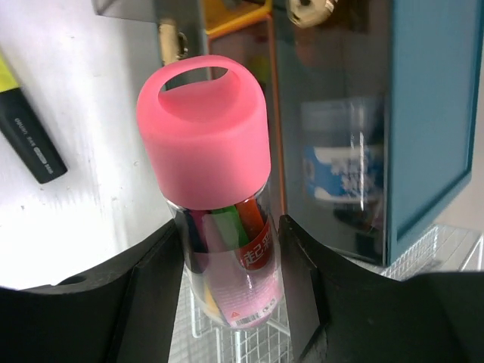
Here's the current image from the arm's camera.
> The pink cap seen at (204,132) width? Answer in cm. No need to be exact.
approximately 4 cm
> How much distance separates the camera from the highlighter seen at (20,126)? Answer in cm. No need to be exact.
approximately 22 cm
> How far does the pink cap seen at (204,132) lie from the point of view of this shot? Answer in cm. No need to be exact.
approximately 9 cm
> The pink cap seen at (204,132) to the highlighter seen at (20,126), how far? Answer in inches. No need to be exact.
approximately 8 in
